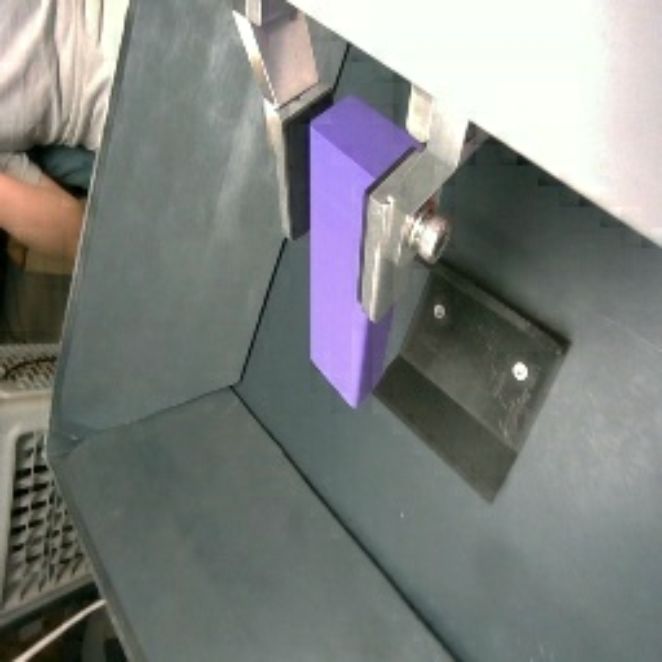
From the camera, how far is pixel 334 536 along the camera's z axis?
0.413 meters

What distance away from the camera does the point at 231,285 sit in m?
0.474

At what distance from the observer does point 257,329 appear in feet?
1.636

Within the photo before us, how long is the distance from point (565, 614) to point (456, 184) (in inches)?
10.87

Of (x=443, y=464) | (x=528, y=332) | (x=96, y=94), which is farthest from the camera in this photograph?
(x=96, y=94)

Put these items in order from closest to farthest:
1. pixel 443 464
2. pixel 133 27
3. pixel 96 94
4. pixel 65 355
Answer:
pixel 443 464 → pixel 133 27 → pixel 65 355 → pixel 96 94

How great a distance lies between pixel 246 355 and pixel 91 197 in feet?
0.715

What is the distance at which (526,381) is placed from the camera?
319 millimetres

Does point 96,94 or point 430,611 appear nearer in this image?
point 430,611

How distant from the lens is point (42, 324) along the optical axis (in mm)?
2790

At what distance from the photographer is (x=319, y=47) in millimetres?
412

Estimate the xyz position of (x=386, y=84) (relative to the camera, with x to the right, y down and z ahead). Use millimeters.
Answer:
(62, -183, 396)

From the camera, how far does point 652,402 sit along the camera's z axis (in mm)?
280

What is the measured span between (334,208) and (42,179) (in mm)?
866

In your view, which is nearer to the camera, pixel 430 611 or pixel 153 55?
pixel 430 611

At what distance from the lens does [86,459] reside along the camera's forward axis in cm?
49.7

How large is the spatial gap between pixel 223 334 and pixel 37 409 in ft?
2.616

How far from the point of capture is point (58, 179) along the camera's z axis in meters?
0.855

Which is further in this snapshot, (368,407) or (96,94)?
(96,94)

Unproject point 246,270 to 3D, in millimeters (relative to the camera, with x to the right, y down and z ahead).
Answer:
(-89, -53, 470)

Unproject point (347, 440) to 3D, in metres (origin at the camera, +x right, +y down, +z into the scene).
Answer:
(0.025, 0.087, 0.425)

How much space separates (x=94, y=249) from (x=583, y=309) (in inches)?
19.05

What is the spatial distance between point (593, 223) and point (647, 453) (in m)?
0.129
